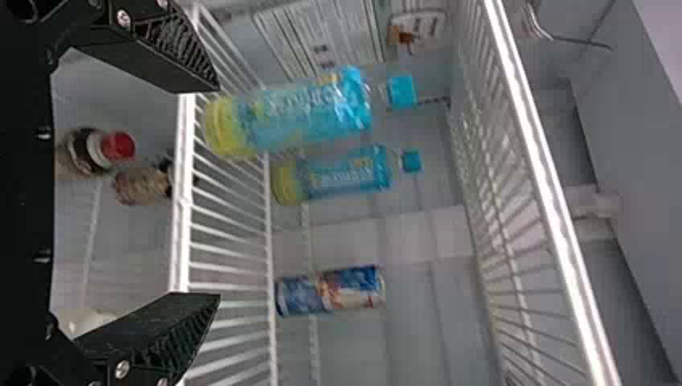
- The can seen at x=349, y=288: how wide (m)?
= 0.049
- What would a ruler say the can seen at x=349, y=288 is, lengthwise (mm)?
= 134
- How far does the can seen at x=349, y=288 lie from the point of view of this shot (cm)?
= 41.1
